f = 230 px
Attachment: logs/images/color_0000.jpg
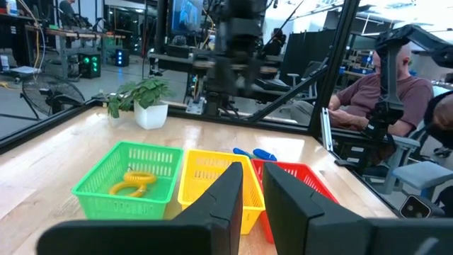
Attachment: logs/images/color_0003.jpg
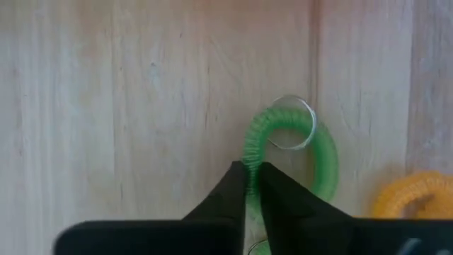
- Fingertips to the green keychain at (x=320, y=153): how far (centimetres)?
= 3.3
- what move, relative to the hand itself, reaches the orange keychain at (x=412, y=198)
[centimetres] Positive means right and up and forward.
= [6.7, -0.4, -1.7]
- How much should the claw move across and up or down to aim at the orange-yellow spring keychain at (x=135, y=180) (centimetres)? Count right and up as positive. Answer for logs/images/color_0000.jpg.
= [-15.8, -14.3]
